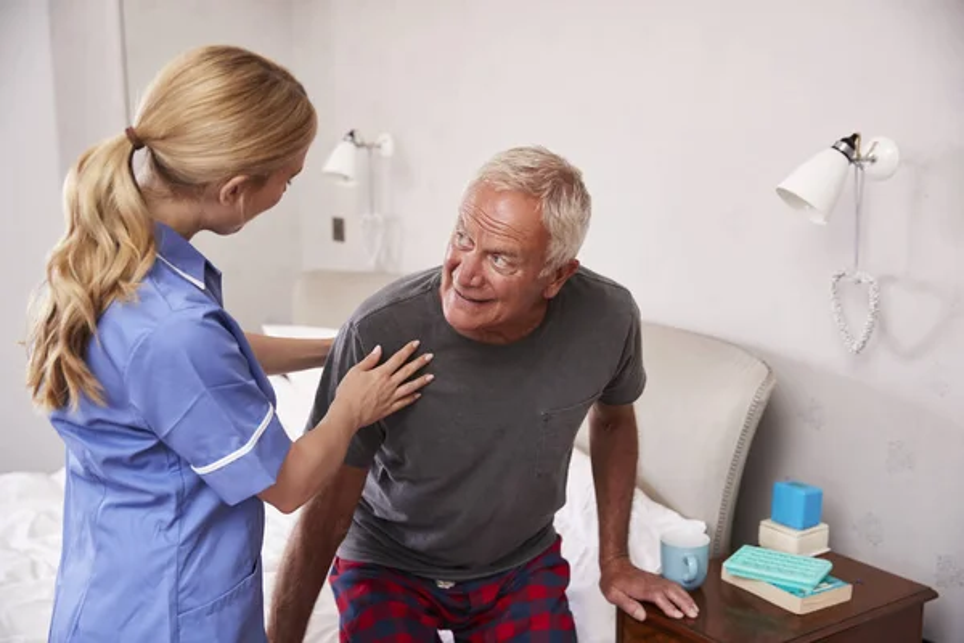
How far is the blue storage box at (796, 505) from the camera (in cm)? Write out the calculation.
Edge pixels: (770, 505), (822, 505)
True span ≈ 9.5 cm
Apparent span = 822 - 770 = 52 px
Focal length ≈ 950 px
Depth = focal length × true span / apparent span = 950 × 9.5 / 52 = 173.6 cm
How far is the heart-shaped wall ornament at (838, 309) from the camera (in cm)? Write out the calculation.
Edge pixels: (854, 270), (854, 354)
True span ≈ 16.6 cm
Apparent span = 354 - 270 = 84 px
Depth = focal length × true span / apparent span = 950 × 16.6 / 84 = 187.7 cm
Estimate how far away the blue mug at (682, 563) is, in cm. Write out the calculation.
Edge pixels: (685, 528), (685, 589)
True span ≈ 10.5 cm
Apparent span = 589 - 528 = 61 px
Depth = focal length × true span / apparent span = 950 × 10.5 / 61 = 163.5 cm
